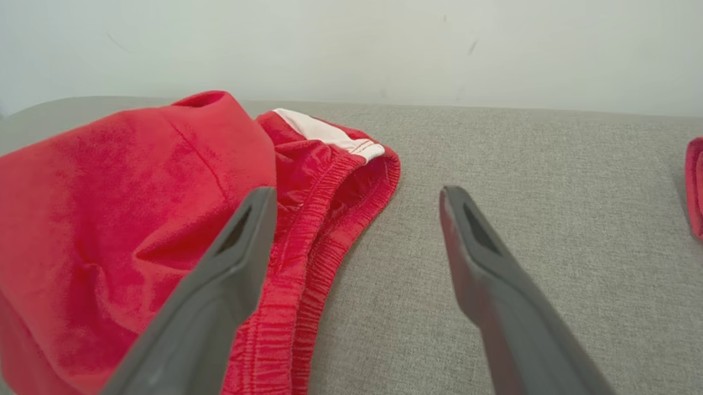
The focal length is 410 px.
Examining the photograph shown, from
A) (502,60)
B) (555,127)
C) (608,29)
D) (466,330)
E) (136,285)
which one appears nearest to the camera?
(136,285)

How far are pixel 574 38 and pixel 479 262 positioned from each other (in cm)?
43.0

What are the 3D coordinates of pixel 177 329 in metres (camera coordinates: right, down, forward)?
(-0.028, 0.021, 0.069)

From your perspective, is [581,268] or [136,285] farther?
[581,268]

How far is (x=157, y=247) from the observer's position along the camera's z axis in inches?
6.27

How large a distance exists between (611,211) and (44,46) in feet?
2.886

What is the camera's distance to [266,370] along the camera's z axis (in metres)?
0.156

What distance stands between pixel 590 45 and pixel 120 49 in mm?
673

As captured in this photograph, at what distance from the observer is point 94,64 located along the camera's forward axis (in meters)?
0.692

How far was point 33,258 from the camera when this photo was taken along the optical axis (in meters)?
0.149

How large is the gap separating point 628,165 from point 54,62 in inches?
34.54

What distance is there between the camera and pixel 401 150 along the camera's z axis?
314mm

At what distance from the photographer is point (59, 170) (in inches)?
6.30

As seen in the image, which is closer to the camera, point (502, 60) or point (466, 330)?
point (466, 330)

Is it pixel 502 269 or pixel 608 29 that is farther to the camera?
pixel 608 29

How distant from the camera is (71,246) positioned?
15.5 cm

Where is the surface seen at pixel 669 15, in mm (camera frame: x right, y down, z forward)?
(311, -177, 367)

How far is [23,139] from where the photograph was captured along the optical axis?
0.448 metres

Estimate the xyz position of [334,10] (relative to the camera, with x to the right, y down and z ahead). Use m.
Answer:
(-0.021, -0.228, 0.483)

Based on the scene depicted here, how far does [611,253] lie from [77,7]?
0.769 meters

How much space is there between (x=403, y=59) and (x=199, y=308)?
0.472 m

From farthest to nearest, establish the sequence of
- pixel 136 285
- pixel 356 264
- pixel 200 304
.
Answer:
pixel 356 264 → pixel 136 285 → pixel 200 304

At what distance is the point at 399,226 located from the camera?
25.1cm
